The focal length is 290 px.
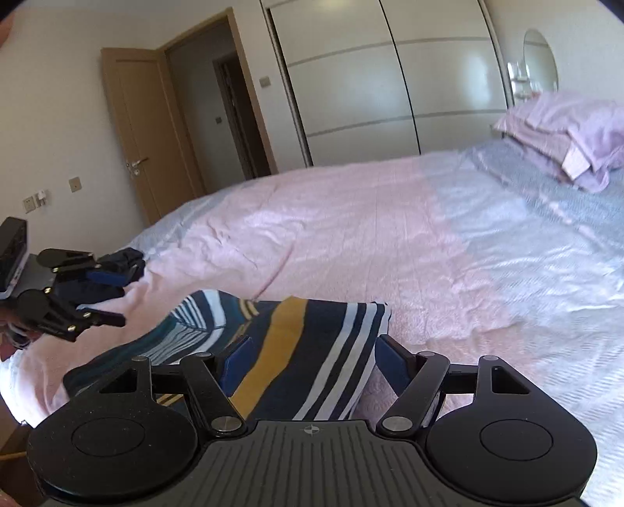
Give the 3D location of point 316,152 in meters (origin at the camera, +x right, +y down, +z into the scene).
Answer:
(0.002, -1.101, 2.512)

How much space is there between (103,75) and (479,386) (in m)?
2.695

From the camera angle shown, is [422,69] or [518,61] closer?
[518,61]

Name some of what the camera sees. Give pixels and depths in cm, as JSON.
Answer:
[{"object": "dark garment", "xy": [124, 257], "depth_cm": 77.3}, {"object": "open wooden door", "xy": [155, 129], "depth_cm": 210.6}]

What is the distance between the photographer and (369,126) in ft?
7.454

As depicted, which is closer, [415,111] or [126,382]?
[126,382]

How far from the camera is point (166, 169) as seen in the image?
223.0 centimetres

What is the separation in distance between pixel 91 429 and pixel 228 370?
0.056 meters

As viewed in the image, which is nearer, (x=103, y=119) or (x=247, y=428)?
(x=247, y=428)

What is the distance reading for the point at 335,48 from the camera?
1916 millimetres

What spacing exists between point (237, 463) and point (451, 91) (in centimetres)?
267.7

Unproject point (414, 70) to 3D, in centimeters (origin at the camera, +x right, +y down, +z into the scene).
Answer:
(81.4, -167.1, 188.3)

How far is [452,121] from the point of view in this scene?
2049mm

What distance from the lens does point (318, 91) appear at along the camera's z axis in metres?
2.187

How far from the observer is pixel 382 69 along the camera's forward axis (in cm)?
194.9

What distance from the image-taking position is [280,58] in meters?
2.064

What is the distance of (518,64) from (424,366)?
2.491 m

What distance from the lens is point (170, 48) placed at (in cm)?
208.9
